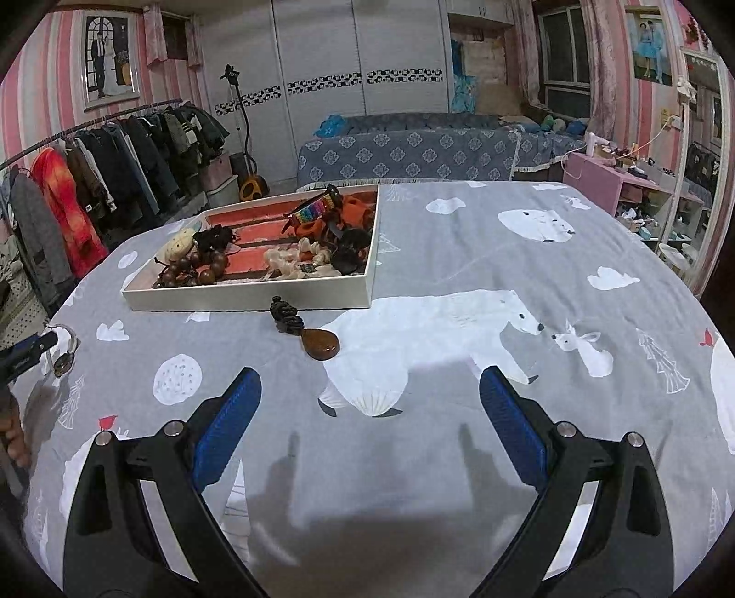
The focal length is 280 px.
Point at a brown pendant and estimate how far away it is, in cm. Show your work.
Location: (320, 343)
Edges: (302, 344), (339, 344)
Span in the image = 339 - 302 = 37 px
Real span ~ 2.9 cm
Depth = focal length * real span / span in the image = 280 * 2.9 / 37 = 21.9 cm
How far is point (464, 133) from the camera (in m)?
1.322
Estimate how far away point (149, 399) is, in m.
0.180
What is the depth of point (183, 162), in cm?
169.4
